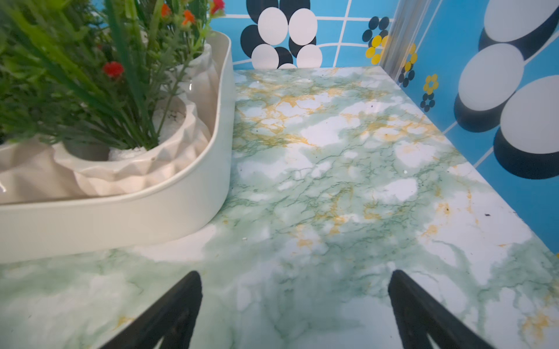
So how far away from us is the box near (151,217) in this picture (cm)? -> 12.6 cm, roughly.
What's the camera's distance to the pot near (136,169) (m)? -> 0.113 m, roughly.
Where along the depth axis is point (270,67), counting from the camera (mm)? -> I'd say 402 mm.
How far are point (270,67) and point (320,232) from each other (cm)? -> Around 34.1 cm, point to point.
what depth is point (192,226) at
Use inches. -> 6.1 in from the camera.
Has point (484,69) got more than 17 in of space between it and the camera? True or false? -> false
